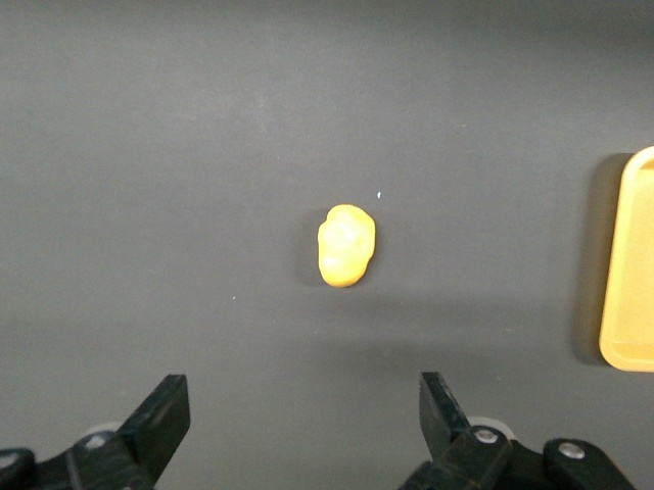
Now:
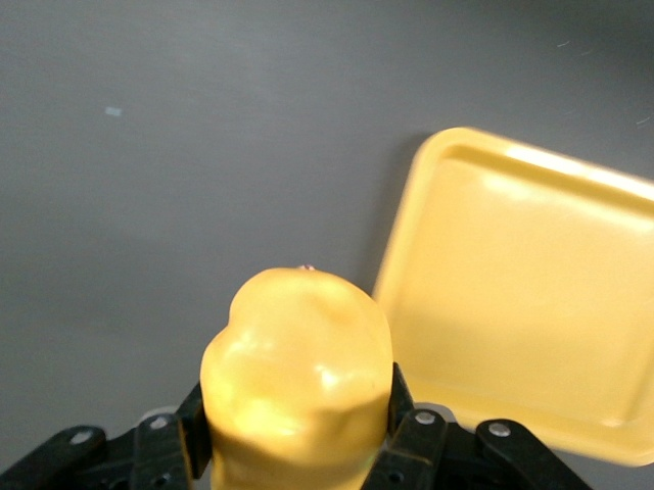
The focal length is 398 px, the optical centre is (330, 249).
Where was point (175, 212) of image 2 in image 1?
[435, 260]
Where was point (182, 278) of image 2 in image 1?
[447, 307]
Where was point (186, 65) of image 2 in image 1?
[427, 151]
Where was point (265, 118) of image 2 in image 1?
[491, 175]
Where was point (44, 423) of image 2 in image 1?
[357, 440]
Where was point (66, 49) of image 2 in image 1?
[340, 161]
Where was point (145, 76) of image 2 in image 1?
[399, 165]
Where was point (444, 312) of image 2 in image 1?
out of view
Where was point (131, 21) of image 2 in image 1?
[383, 130]
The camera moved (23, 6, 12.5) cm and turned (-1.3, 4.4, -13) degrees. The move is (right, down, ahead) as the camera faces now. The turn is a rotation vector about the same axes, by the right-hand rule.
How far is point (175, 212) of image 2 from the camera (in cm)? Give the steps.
Match in image 1: (435, 260)
Lens distortion: small
Corrected for the turn = (435, 260) rotated by (1.3, -4.4, 13) degrees = (399, 270)
Parallax in x = 399 - 175 = 224 px
Pixels from centre = 399 - 330 = 69 px
Depth = (focal length * move right - pixels from centre * move ahead) / parallax = (398 * 23 - 69 * 12.5) / 224 = (9154 - 862.5) / 224 = 8291.5 / 224 = 37.0 cm
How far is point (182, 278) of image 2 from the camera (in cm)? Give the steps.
Match in image 1: (447, 307)
Lens distortion: small
Corrected for the turn = (447, 307) rotated by (1.3, -4.4, 13) degrees = (400, 318)
Parallax in x = 400 - 182 = 218 px
Pixels from centre = 400 - 330 = 70 px
Depth = (focal length * move right - pixels from centre * move ahead) / parallax = (398 * 23 - 70 * 12.5) / 218 = (9154 - 875) / 218 = 8279 / 218 = 38.0 cm
